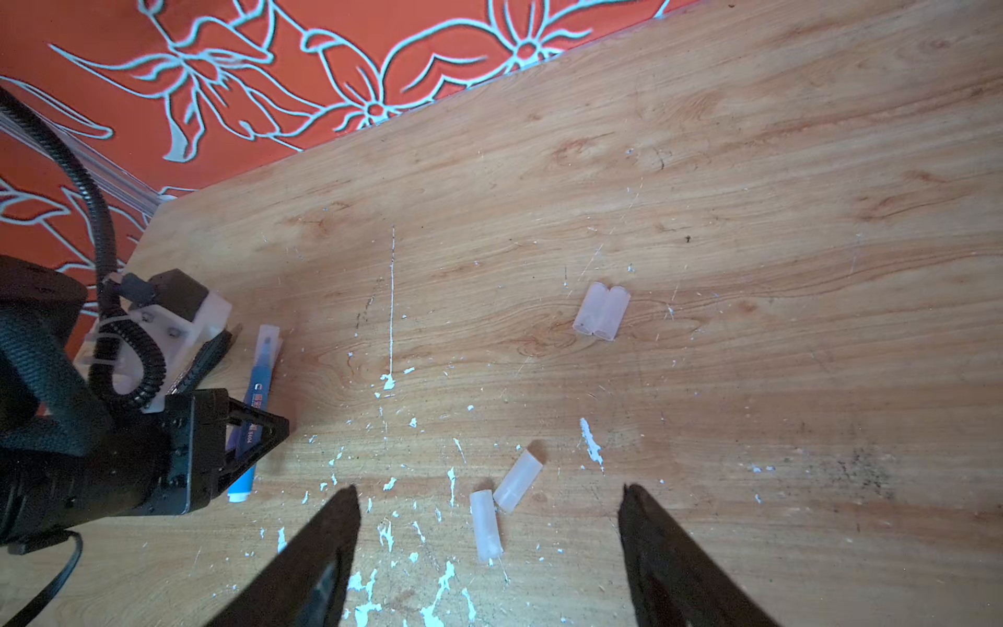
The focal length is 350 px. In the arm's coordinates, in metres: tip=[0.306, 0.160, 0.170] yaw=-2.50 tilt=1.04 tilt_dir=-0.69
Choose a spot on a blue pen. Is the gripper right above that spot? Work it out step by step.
Blue pen: at (269, 343)
Going straight down, the gripper lands at: (580, 513)
Gap right in the image ≈ -0.303 m
Gap up in the image ≈ 0.154 m
Image right, in the arm's axes = (cos(yaw), sin(yaw)) = (cos(-2.50), sin(-2.50)) = (-0.801, -0.598)
Image up, in the arm's axes = (-sin(yaw), cos(yaw)) = (0.598, -0.801)
Move = gap right × image right + gap up × image up = -0.303 × (-0.801, -0.598) + 0.154 × (0.598, -0.801) = (0.335, 0.058) m
New position = tip + move = (0.306, 0.160) + (0.335, 0.058) = (0.641, 0.218) m
Distance to move = √(0.335² + 0.058²) = 0.340 m
Lined up (within 0.02 m)? 0.340 ≥ 0.02, so no
